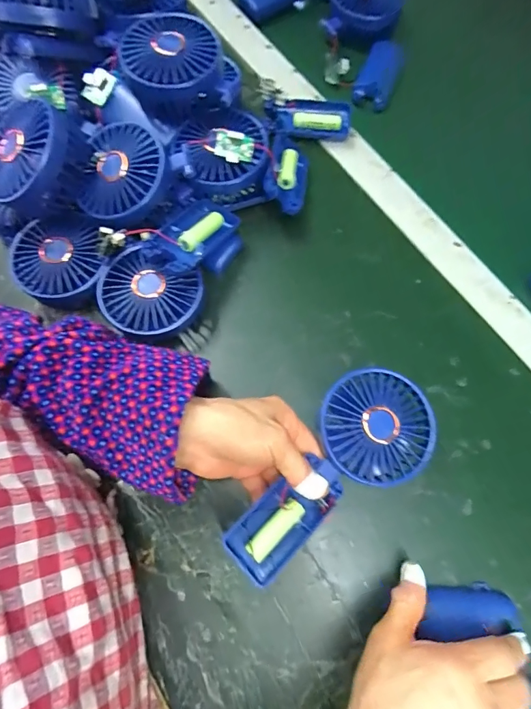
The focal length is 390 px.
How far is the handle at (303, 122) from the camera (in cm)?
42.2
